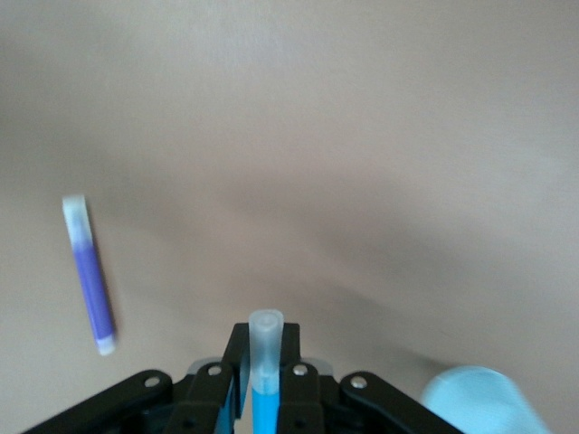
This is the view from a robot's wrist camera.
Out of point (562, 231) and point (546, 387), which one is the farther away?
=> Point (546, 387).
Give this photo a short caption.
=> Gripper with blue and purple markers
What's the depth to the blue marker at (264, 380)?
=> About 5.7 inches.
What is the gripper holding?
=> It is holding a light blue tube-shaped object that looks like a marker, with a pale, translucent upper part.
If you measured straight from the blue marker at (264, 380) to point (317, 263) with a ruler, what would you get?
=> About 5.7 inches.
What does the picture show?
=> A black gripper holds a light blue marker-like object above a plain greyish-beige surface, with a purple one lying to the left and a pale blue rounded object at the lower right.
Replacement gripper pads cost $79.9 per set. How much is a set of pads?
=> A set of replacement gripper pads costs $79.9.
